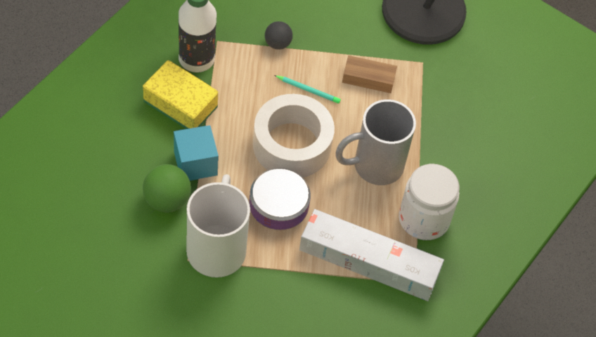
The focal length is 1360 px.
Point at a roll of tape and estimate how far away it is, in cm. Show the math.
Location: (299, 115)
Edge pixels: (254, 126), (332, 142)
Size in pixels = √((332 - 254)² + (142 - 126)²) = 80 px
Physical size ≈ 11.3 cm
Distance from the camera = focal length × physical size / size in pixels = 1360 × 11.3 / 80 = 192.1 cm
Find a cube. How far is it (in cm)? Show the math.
Location: (196, 152)
Edge pixels: (192, 129), (200, 178)
Size in pixels = √((200 - 192)² + (178 - 129)²) = 50 px
Physical size ≈ 7.2 cm
Distance from the camera = focal length × physical size / size in pixels = 1360 × 7.2 / 50 = 195.8 cm
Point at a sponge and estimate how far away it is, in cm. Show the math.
Location: (180, 95)
Edge pixels: (151, 77), (209, 114)
Size in pixels = √((209 - 151)² + (114 - 77)²) = 69 px
Physical size ≈ 10.1 cm
Distance from the camera = focal length × physical size / size in pixels = 1360 × 10.1 / 69 = 199.1 cm
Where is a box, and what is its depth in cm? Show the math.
Location: (370, 254)
Edge pixels: (305, 228), (435, 280)
Size in pixels = √((435 - 305)² + (280 - 228)²) = 140 px
Physical size ≈ 19.1 cm
Distance from the camera = focal length × physical size / size in pixels = 1360 × 19.1 / 140 = 185.5 cm
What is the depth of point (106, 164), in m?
1.940
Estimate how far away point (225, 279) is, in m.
1.857
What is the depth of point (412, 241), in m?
1.906
